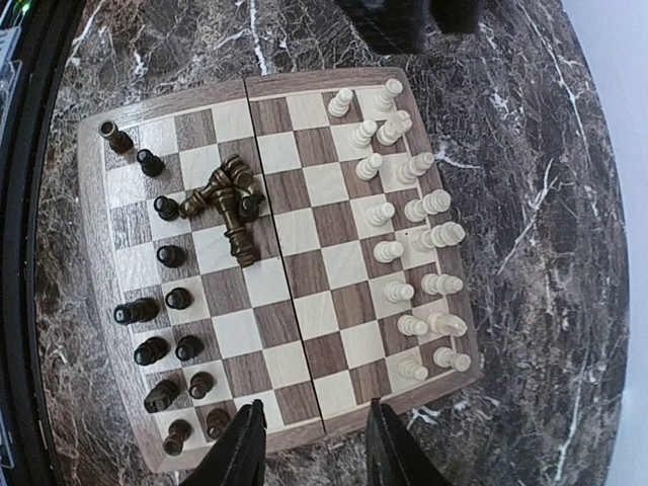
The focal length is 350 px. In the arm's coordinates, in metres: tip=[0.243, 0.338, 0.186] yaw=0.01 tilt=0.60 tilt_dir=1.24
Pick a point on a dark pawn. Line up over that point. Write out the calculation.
Dark pawn: pixel (152, 164)
Going straight down, the gripper lands at: (271, 341)
Gap right in the picture ≈ -0.086 m
Gap up in the picture ≈ 0.121 m
Picture right, in the arm's axes = (cos(yaw), sin(yaw)) = (cos(0.01), sin(0.01)) = (1.000, 0.010)
Picture up, in the arm's axes = (-sin(yaw), cos(yaw)) = (-0.010, 1.000)
Move = gap right × picture right + gap up × picture up = -0.086 × (1.000, 0.010) + 0.121 × (-0.010, 1.000) = (-0.087, 0.120) m
Target = tip + move = (0.243, 0.338) + (-0.087, 0.120) = (0.156, 0.458) m
Distance to move = √((-0.087)² + 0.120²) = 0.148 m
Already lined up (within 0.02 m)? 0.148 ≥ 0.02, so no
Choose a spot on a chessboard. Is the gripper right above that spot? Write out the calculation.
Chessboard: pixel (298, 331)
Going straight down, the gripper lands at: (271, 341)
Gap right in the picture ≈ 0.018 m
Gap up in the picture ≈ 0.006 m
Picture right, in the arm's axes = (cos(yaw), sin(yaw)) = (cos(0.01), sin(0.01)) = (1.000, 0.010)
Picture up, in the arm's axes = (-sin(yaw), cos(yaw)) = (-0.010, 1.000)
Move = gap right × picture right + gap up × picture up = 0.018 × (1.000, 0.010) + 0.006 × (-0.010, 1.000) = (0.018, 0.006) m
Target = tip + move = (0.243, 0.338) + (0.018, 0.006) = (0.261, 0.344) m
Distance to move = √(0.018² + 0.006²) = 0.019 m
Lined up (within 0.02 m)? 0.019 < 0.02, so yes
